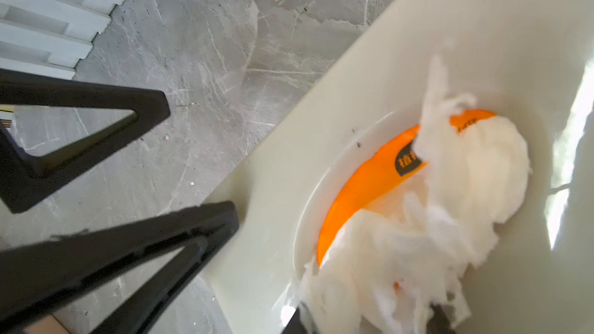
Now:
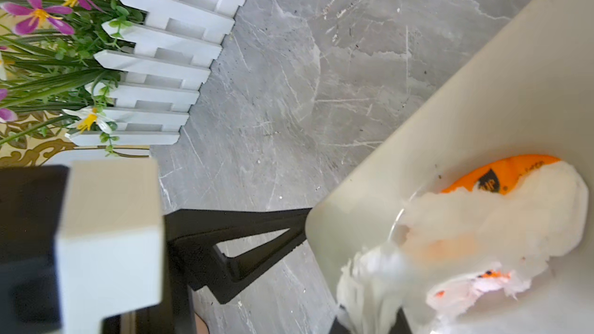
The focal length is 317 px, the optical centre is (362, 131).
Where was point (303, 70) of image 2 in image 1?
[235, 31]
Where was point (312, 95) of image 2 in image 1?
[245, 62]
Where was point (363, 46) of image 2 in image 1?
[313, 10]
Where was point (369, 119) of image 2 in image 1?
hidden
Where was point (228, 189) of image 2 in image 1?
[122, 170]
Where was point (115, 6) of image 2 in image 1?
out of view
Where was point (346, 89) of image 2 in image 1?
[288, 59]
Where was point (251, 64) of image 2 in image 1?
[168, 17]
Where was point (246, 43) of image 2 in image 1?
out of view
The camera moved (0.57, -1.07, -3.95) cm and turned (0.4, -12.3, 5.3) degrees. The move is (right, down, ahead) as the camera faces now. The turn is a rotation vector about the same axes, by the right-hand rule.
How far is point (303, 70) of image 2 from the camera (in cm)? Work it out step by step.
Match in image 1: (235, 31)
Lens distortion: small, but non-square pixels can throw off triangulation
Depth by eye ≈ 31.4 cm
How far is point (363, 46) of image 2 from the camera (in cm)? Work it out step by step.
Match in image 1: (313, 10)
Lens distortion: small, but non-square pixels can throw off triangulation
Depth by eye ≈ 27.5 cm
